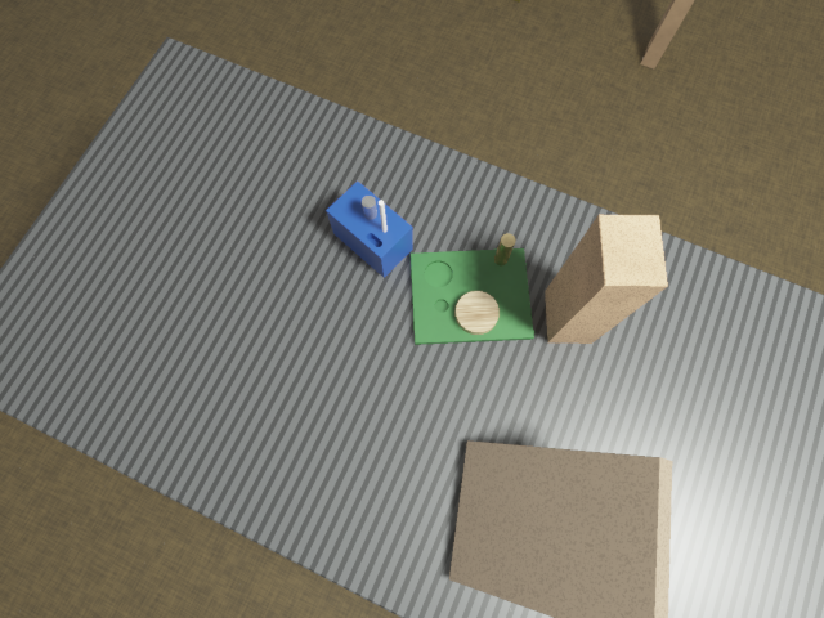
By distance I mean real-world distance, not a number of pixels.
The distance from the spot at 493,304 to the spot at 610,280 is 212 mm.
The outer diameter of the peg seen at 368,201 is 16 mm.
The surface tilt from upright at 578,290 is 0 degrees.
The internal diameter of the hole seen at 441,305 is 18 mm.
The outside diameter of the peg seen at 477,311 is 53 mm.
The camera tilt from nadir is 17 degrees.
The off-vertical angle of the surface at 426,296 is 90 degrees.
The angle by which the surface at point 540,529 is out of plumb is 41 degrees.
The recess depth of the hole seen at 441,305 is 6 mm.
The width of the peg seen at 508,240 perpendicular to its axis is 17 mm.
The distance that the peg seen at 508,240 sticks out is 60 mm.
